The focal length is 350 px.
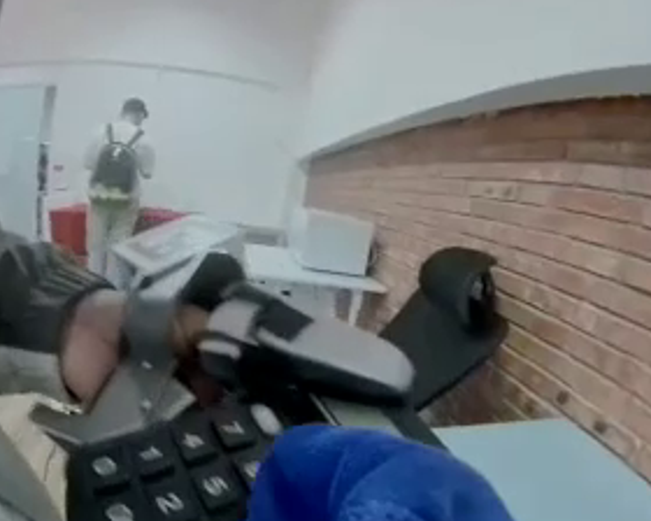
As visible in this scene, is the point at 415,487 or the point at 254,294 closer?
the point at 415,487

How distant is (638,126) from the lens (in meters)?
0.554

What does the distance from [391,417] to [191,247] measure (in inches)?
5.58

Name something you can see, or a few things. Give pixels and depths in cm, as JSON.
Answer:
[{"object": "calculator", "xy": [166, 470], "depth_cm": 10.9}]

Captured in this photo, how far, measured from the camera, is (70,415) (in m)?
0.136

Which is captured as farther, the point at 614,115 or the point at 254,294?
the point at 614,115

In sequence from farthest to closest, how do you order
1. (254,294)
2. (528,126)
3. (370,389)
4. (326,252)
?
(326,252) → (528,126) → (254,294) → (370,389)

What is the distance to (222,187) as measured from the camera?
11.694ft

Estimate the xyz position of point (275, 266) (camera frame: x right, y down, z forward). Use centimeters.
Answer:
(-22.5, 2.3, 162.9)

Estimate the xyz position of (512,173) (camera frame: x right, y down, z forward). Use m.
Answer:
(0.493, -0.261, 0.902)

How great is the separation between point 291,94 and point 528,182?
10.663 ft

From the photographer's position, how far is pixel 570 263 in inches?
26.09

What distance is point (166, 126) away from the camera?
3.450 metres

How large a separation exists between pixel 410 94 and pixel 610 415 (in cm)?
124.4

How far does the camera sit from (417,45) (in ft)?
4.359

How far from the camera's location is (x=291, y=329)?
0.168m

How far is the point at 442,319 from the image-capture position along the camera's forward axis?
84.7 centimetres

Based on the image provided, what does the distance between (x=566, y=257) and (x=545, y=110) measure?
407 millimetres
